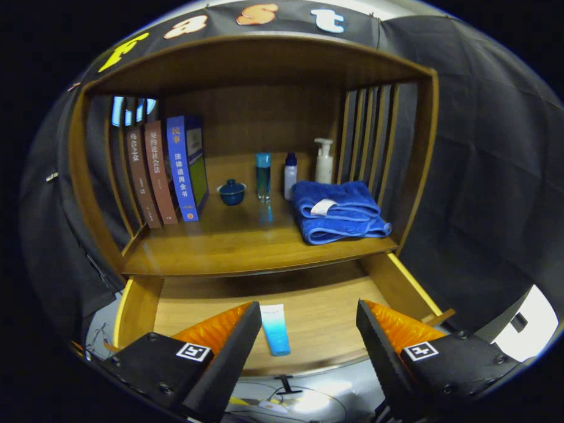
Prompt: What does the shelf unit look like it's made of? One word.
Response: Wood

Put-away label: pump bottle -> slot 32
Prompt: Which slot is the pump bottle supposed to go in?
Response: Slot 32

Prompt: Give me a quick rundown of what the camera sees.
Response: A fisheye view of a wooden shelf holding books, a small dark blue lidded pot, a few bottles and blue towels, with an open drawer below and orange-and-black gripper fingers in front.

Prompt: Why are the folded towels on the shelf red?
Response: They aren't red, the folded towels are blue.

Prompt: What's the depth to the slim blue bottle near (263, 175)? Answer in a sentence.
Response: The estimated depth of the slim blue bottle near (263, 175) from the camera is 48cm.

